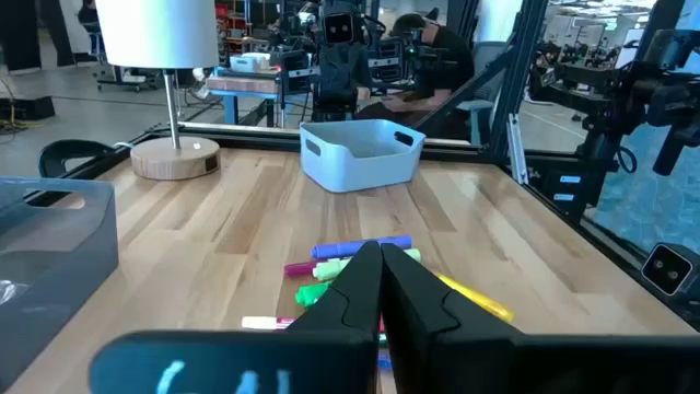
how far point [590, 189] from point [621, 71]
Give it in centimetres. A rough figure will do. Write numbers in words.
Twenty-five centimetres
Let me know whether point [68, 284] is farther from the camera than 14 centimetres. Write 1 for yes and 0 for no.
1
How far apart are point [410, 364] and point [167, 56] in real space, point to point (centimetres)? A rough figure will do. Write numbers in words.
Fifty-four centimetres
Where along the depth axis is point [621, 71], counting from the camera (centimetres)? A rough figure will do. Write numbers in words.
Seventy-one centimetres
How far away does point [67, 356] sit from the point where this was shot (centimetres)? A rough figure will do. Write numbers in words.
Twenty-six centimetres
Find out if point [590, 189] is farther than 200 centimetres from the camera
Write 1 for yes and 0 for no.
0
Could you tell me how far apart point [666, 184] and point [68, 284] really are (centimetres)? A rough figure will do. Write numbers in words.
Two hundred seventy-eight centimetres
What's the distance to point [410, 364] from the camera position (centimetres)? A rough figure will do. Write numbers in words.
Seven centimetres
